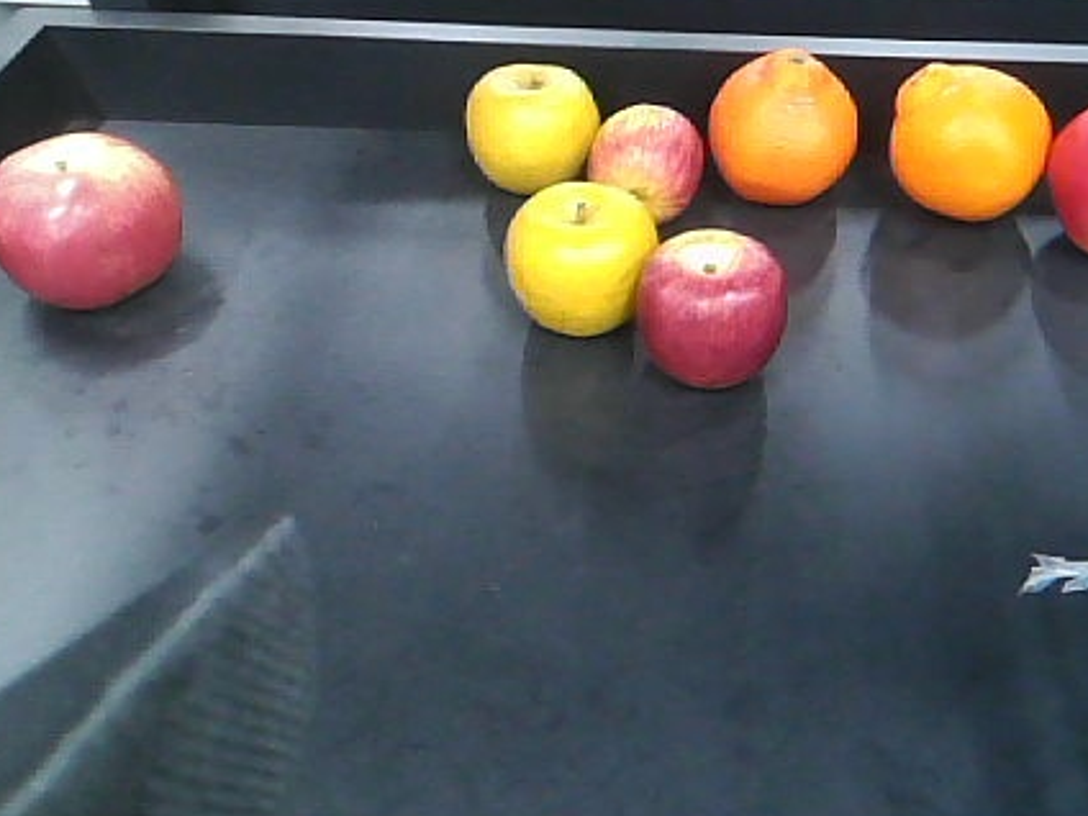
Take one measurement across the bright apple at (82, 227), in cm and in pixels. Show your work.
Real size ≈ 9.1 cm
Opposite edges: (82, 132), (82, 309)
Apparent size = 309 - 132 = 177 px
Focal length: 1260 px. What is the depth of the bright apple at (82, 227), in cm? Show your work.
Depth = focal length * real size / apparent size = 1260 * 9.1 / 177 = 64.8 cm
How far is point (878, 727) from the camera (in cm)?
49.6
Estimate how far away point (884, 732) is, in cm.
49.4
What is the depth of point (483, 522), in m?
0.57
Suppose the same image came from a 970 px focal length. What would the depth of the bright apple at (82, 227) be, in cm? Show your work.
Depth = focal length * real size / apparent size = 970 * 9.1 / 177 = 49.9 cm
